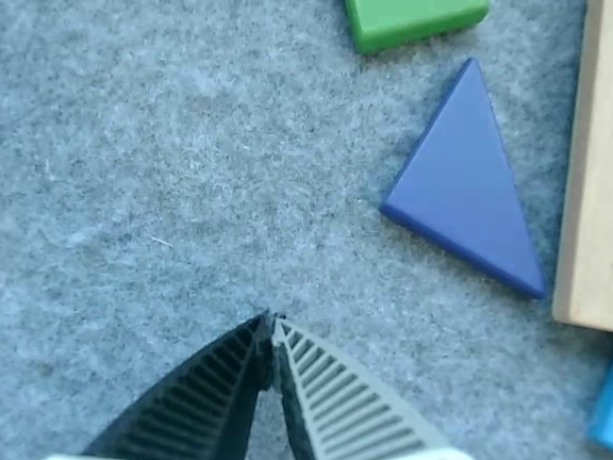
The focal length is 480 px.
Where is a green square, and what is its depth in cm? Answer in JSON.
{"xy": [411, 17], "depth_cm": 12.5}
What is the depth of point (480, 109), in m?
0.123
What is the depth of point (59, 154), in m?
0.137
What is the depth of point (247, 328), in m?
0.119
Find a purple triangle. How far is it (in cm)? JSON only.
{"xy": [467, 181], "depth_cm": 12.1}
